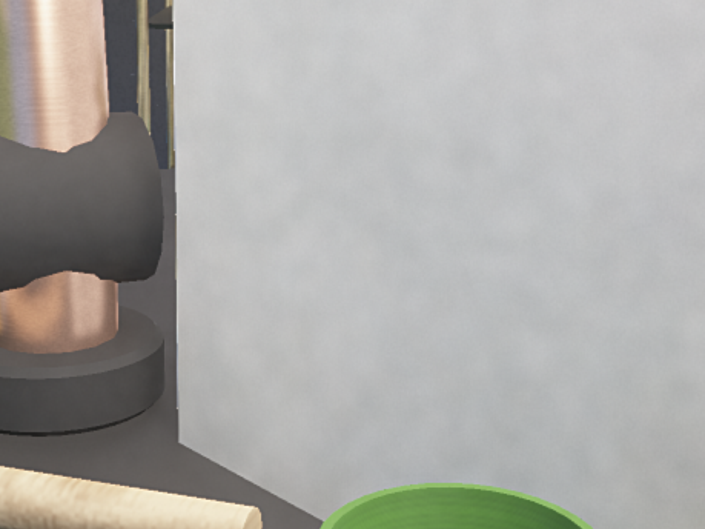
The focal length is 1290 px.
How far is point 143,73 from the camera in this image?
1664 mm

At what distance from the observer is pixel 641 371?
0.41 m

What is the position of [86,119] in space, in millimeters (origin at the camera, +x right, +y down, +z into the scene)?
(-125, -68, 610)

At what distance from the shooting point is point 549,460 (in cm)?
44.0

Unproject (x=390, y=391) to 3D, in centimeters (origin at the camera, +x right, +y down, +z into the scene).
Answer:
(1.5, 4.9, 49.5)

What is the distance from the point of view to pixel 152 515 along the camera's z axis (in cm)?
49.5

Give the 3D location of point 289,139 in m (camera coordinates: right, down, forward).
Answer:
(-0.025, -0.050, 0.514)

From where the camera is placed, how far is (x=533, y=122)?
16.55 inches

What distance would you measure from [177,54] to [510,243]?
197mm

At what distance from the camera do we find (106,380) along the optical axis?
616mm

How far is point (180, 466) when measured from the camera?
0.59 m

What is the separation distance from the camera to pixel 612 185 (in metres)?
0.40

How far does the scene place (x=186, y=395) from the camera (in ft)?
1.97
